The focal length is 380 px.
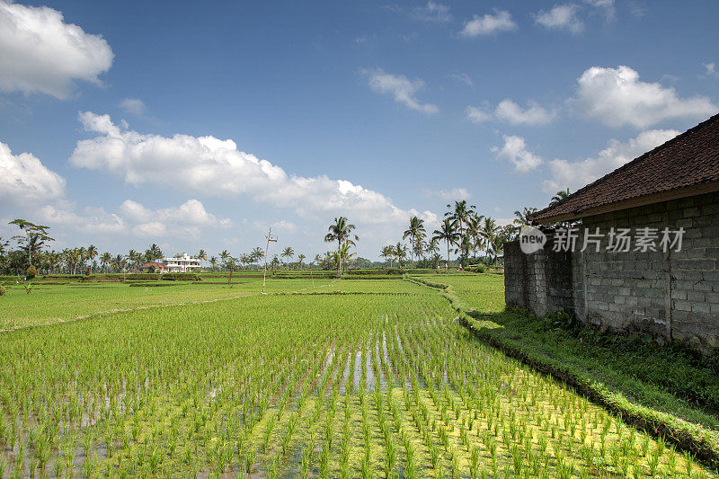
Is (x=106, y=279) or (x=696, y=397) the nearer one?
(x=696, y=397)

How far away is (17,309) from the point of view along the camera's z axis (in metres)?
15.6

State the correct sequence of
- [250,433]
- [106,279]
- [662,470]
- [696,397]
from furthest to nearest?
[106,279] > [696,397] > [250,433] > [662,470]

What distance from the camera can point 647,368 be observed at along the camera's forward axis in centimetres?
558

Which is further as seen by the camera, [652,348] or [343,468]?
[652,348]

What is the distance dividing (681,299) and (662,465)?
12.9 feet

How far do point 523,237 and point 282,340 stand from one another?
7637 mm

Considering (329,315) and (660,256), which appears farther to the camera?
(329,315)

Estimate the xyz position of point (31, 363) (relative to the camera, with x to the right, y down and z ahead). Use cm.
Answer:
(-586, 221, 672)

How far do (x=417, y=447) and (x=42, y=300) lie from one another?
936 inches

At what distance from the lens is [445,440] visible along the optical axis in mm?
3727

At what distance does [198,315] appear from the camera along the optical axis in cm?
1334

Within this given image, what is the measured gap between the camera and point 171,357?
725cm

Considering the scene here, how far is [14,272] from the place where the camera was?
54.9m

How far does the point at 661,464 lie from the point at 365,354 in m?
4.80

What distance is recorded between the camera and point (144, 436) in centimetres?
393

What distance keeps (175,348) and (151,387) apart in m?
2.62

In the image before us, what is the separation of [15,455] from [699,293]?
8.79 meters

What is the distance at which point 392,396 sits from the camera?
16.5ft

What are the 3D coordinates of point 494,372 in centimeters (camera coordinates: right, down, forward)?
(225, 222, 628)

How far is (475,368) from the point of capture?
6.61 m

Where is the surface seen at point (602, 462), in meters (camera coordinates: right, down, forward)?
(2.07, 1.90, 3.21)

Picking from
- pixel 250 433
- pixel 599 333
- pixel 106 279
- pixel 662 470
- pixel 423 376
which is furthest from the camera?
pixel 106 279
